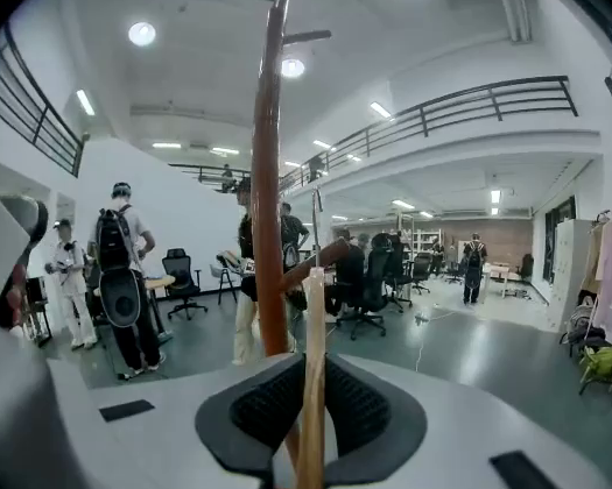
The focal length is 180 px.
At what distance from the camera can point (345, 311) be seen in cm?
252.5

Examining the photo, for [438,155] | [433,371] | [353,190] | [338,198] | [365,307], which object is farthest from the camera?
[338,198]

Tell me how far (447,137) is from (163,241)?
5492mm

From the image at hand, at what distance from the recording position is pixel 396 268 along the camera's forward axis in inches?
108.04

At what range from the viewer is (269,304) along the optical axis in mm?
197

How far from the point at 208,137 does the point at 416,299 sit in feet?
25.02

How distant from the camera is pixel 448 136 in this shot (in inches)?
86.75

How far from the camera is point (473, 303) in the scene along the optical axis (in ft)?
9.16

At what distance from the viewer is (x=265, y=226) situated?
19.2cm

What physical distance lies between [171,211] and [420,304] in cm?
547.9

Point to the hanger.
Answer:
[311, 398]

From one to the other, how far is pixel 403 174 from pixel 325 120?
3.16 meters

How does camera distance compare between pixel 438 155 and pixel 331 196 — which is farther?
pixel 331 196

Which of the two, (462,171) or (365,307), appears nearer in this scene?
(365,307)

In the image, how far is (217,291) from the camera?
3825 millimetres

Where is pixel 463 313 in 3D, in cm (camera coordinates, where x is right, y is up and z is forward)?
(290.3, -121.0, 239.4)

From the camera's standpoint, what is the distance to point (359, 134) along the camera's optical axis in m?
3.88

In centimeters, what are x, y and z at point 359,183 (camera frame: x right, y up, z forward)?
(118.5, 139.0, 379.3)
